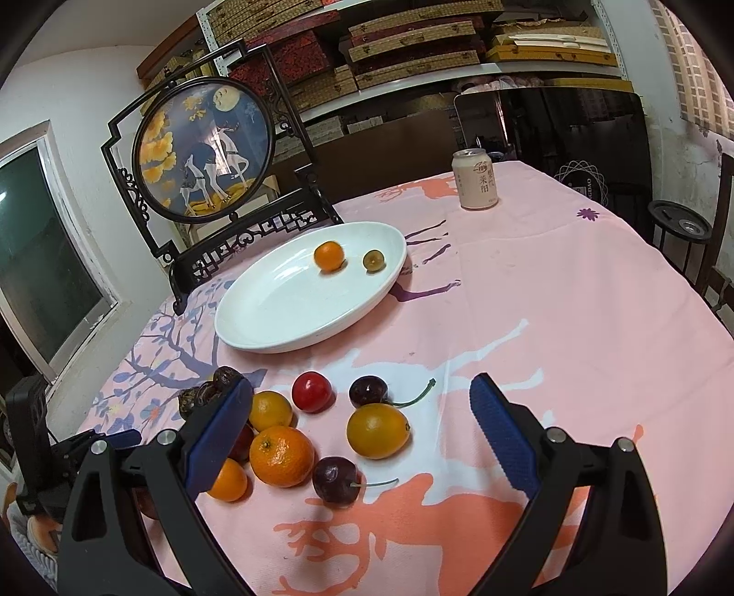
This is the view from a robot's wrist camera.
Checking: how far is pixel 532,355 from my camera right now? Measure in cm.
The depth is 18 cm.
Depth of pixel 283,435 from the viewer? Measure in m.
About 0.16 m.
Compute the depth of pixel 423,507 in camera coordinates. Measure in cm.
About 13 cm from the camera.
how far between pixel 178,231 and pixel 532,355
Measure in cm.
About 174 cm, straight-line.
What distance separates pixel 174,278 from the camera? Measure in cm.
Roughly 50 cm from the viewpoint.
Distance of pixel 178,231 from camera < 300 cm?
Yes.
